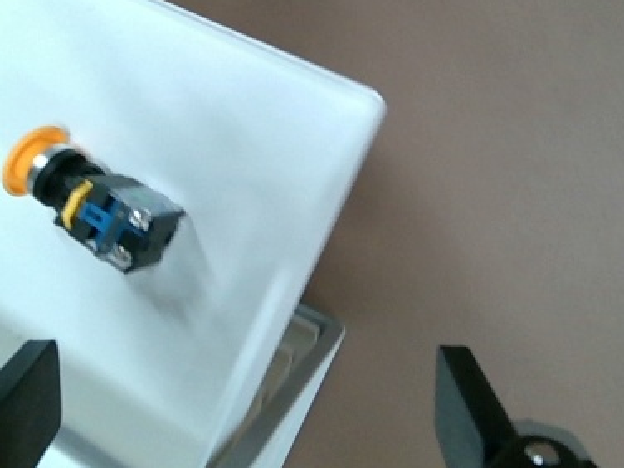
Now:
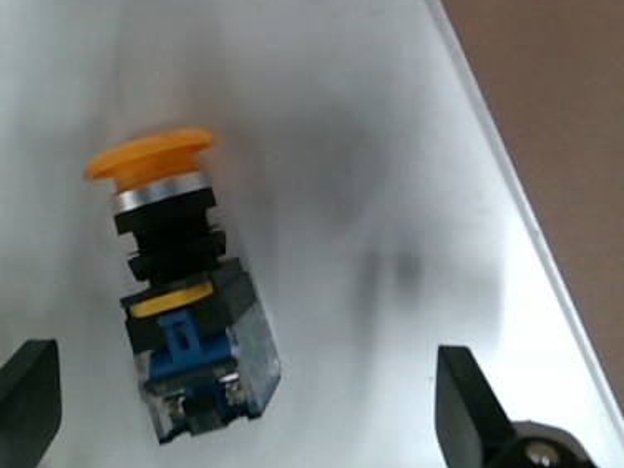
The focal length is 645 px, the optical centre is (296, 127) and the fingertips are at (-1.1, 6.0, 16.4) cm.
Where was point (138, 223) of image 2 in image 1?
[39, 186]
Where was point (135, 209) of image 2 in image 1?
[35, 182]
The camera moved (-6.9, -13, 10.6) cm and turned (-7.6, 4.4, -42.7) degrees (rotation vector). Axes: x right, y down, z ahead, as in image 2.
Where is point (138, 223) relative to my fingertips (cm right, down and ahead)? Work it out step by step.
Match in image 1: (39, 186)
Lens distortion: small
With the camera's turn undone = (39, 186) rotated by (7.6, -4.4, 42.7) degrees = (40, -109)
Disparity in y = -109 - 223 = -332 px
Pixels from centre = -109 - 127 = -236 px
Depth = (focal length * move down - pixels from centre * move ahead) / disparity = (645 * (-13) - (-236) * 10.6) / (-332) = (-8385 - (-2501.6)) / (-332) = -5883.4 / (-332) = 17.7 cm
Right of the camera = (x - centre x) * depth / focal length = (138 - 296) * 17.7 / 645 = -4.3 cm
Down from the camera = (y - centre y) * depth / focal length = (223 - 127) * 17.7 / 645 = 2.6 cm
From the fingertips = (right, down, depth) - fingertips = (-4.3, 2.6, 17.7) - (-1.1, 6.0, 16.4) = (-3.2, -3.4, 1.3) cm
Between the fingers? no
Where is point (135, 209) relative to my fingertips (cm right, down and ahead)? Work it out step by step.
Match in image 1: (35, 182)
Lens distortion: small
With the camera's turn undone = (35, 182) rotated by (7.6, -4.4, 42.7) degrees = (40, -115)
Disparity in y = -115 - 209 = -324 px
Pixels from centre = -115 - 127 = -242 px
Depth = (focal length * move down - pixels from centre * move ahead) / disparity = (645 * (-13) - (-242) * 10.6) / (-324) = (-8385 - (-2565.2)) / (-324) = -5819.8 / (-324) = 18.0 cm
Right of the camera = (x - centre x) * depth / focal length = (135 - 296) * 18.0 / 645 = -4.5 cm
Down from the camera = (y - centre y) * depth / focal length = (209 - 127) * 18.0 / 645 = 2.3 cm
From the fingertips = (right, down, depth) - fingertips = (-4.5, 2.3, 18.0) - (-1.1, 6.0, 16.4) = (-3.4, -3.7, 1.6) cm
Between the fingers? no
